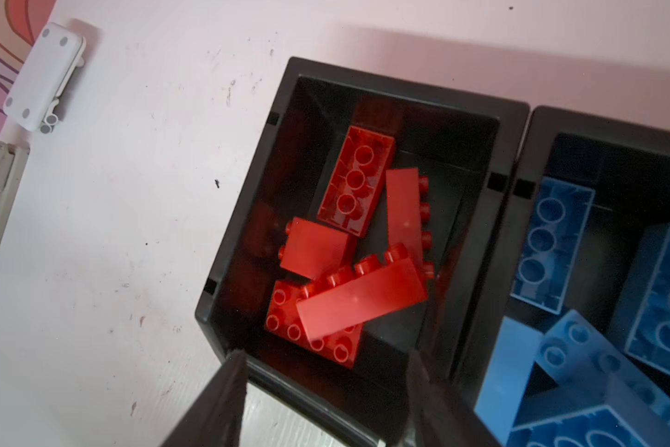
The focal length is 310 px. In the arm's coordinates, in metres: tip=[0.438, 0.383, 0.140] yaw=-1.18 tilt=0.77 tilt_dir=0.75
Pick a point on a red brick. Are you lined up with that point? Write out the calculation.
Red brick: pixel (362, 297)
Where the gripper would land if it went straight down: (378, 318)
Gap right in the image ≈ 0.003 m
Gap up in the image ≈ 0.016 m
Image right, in the arm's axes = (cos(yaw), sin(yaw)) = (cos(-1.18), sin(-1.18)) = (0.381, -0.925)
Image up, in the arm's axes = (-sin(yaw), cos(yaw)) = (0.925, 0.381)
Move = gap right × image right + gap up × image up = 0.003 × (0.381, -0.925) + 0.016 × (0.925, 0.381) = (0.016, 0.003) m
New position = tip + move = (0.438, 0.383) + (0.016, 0.003) = (0.454, 0.386) m
Length of the move = √(0.016² + 0.003²) = 0.016 m
Lined up (within 0.02 m)? 0.016 < 0.02, so yes
